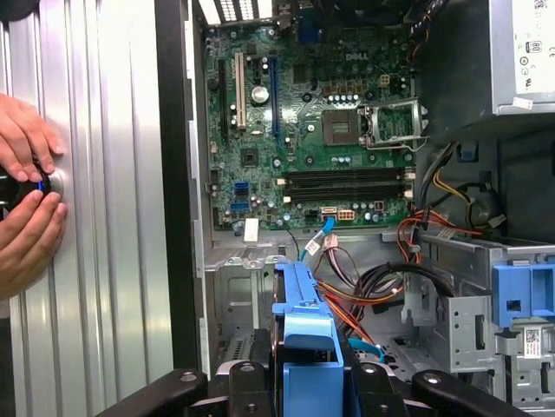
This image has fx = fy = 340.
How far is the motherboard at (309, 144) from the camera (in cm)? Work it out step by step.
True size ≈ 23.1 cm
Opposite edges: (308, 29), (311, 226)
Size in the image = √((311 - 308)² + (226 - 29)²) = 197 px
Depth = focal length × true size / size in the image = 340 × 23.1 / 197 = 39.9 cm
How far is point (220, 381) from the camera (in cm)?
10.8
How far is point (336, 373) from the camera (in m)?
0.116
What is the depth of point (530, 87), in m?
0.267
